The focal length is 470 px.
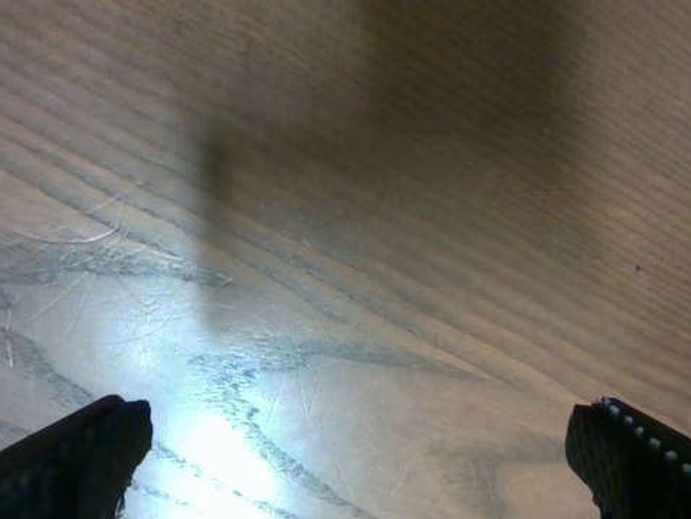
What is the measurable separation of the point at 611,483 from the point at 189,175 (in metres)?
0.145

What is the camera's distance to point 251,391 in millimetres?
176

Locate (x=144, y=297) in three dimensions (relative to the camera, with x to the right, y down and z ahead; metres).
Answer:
(-0.070, 0.013, 0.165)

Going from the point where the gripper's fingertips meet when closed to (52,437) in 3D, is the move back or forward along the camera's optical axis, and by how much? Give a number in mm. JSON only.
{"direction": "back", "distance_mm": 20}

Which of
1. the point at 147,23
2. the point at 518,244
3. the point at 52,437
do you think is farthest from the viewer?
the point at 518,244

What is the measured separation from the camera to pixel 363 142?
0.166m

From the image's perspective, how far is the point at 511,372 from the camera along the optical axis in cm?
19.0

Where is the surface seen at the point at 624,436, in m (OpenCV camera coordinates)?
(0.050, 0.031, 0.081)

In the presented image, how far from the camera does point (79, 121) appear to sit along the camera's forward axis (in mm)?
153

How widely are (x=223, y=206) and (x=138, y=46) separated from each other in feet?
0.187

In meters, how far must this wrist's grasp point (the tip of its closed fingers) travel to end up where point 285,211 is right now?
0.091

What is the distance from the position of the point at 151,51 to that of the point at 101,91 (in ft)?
0.068

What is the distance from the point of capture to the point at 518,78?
0.557ft

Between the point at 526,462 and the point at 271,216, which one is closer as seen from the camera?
the point at 271,216

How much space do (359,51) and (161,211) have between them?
87 mm

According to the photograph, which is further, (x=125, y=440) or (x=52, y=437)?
(x=125, y=440)

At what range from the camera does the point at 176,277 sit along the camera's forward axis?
16.5 cm

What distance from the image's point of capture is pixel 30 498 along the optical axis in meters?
0.069

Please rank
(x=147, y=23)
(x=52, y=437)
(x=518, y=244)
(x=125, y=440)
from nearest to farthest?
(x=52, y=437) < (x=125, y=440) < (x=147, y=23) < (x=518, y=244)

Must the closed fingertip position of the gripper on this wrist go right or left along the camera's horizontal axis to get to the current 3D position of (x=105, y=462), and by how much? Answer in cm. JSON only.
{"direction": "left", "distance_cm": 4.7}

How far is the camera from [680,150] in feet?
0.602

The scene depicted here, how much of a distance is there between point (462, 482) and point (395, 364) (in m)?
0.063

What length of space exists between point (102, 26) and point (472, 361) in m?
0.175

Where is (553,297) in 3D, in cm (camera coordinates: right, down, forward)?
(8.5, 1.6, 18.7)

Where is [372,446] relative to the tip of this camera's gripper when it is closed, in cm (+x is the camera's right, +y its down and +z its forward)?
(0.8, 4.1, 9.2)

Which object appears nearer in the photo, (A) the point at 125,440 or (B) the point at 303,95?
(A) the point at 125,440

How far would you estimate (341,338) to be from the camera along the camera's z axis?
6.98 inches
